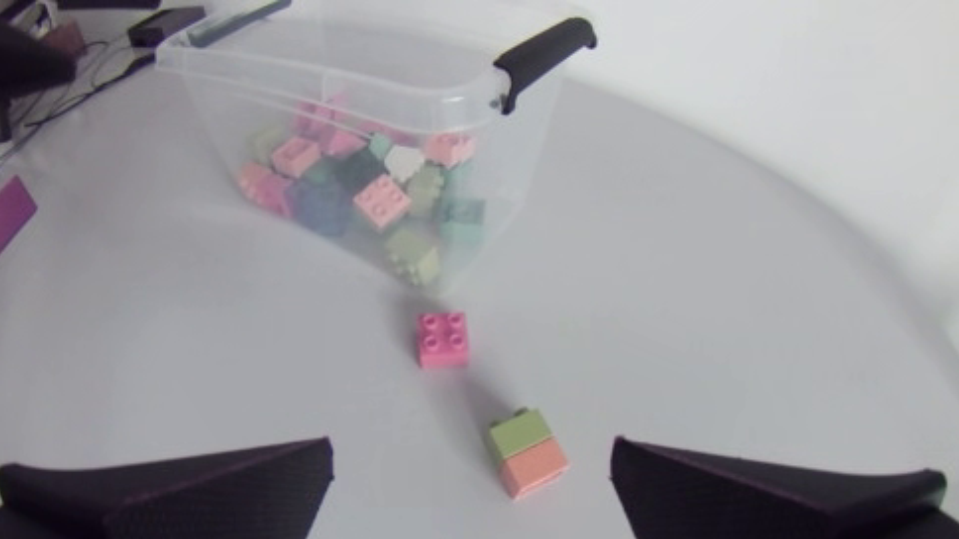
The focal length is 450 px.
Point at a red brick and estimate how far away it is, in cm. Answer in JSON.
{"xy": [442, 339], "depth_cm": 28.7}
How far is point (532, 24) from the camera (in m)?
0.267
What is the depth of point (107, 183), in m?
0.402
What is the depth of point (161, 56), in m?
0.219
